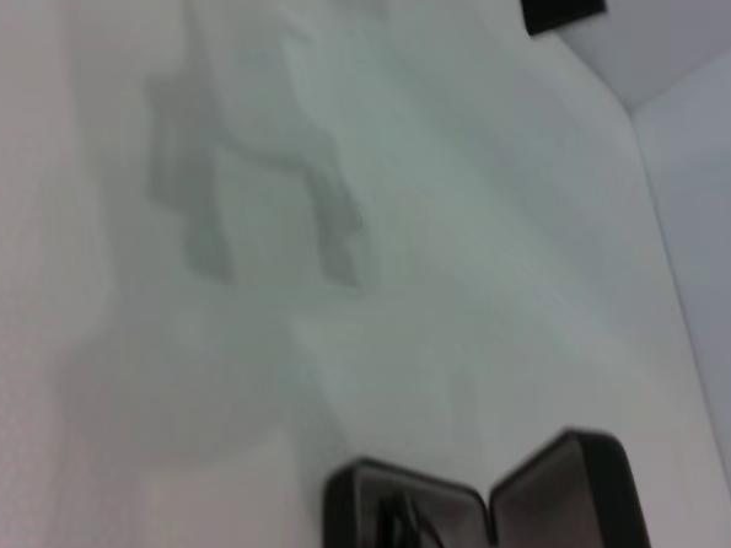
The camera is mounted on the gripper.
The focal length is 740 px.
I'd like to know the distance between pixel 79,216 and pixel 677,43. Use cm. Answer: 47.8
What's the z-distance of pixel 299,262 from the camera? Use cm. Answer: 25.1
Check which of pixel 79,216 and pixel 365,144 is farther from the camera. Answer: pixel 365,144
